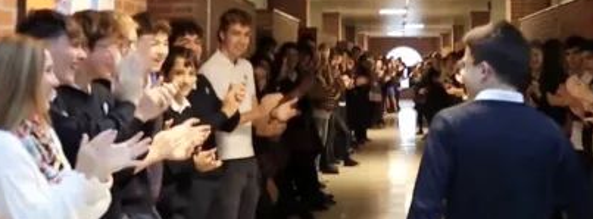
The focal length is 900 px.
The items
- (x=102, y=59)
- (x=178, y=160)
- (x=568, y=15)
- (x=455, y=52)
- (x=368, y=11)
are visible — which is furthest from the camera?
(x=368, y=11)

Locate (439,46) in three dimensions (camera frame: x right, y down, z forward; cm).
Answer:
(577, -256, 3621)

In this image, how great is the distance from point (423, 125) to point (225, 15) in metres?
13.1

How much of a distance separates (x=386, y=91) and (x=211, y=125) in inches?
717

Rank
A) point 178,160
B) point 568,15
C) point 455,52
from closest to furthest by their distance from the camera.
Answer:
point 178,160
point 568,15
point 455,52

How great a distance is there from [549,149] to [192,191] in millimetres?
2324

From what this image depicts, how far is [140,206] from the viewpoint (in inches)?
143

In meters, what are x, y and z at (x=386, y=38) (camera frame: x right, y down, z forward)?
(3.78, -2.97, 37.78)

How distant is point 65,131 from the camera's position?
3135mm

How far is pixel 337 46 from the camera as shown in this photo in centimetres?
1302

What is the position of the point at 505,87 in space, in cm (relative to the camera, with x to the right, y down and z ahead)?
(61, -6, 262)

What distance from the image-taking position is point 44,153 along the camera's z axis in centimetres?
275

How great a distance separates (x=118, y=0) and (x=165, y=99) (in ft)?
5.97

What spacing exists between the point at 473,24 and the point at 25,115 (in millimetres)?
21041

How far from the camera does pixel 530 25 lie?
1089cm

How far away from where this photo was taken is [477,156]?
8.30 feet

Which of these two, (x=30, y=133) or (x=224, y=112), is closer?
(x=30, y=133)

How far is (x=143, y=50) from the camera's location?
3648 mm

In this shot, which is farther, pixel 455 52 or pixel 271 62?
pixel 455 52

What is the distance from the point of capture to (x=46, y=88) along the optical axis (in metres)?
2.72

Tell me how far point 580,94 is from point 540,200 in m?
2.75

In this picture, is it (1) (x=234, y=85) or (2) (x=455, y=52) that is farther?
(2) (x=455, y=52)

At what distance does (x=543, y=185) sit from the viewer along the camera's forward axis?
2559 millimetres
